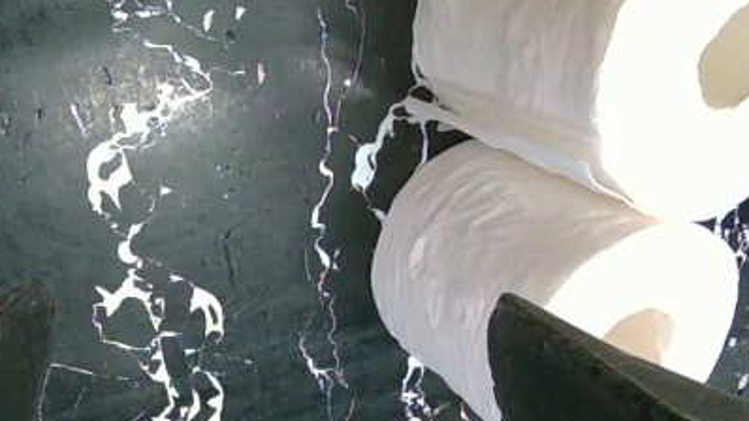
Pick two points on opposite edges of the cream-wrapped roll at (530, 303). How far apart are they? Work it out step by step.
True span ≈ 13.7 cm
Opposite edges: (377, 245), (708, 371)
Span in the image = sqrt((708 - 377)^2 + (371 - 245)^2) = 354 px
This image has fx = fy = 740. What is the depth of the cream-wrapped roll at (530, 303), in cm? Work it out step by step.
Depth = focal length * true span / span in the image = 740 * 13.7 / 354 = 28.6 cm
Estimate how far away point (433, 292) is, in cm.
28.9
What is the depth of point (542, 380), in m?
0.117
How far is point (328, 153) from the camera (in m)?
0.299
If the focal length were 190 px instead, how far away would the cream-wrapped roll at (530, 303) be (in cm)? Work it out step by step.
Depth = focal length * true span / span in the image = 190 * 13.7 / 354 = 7.4 cm
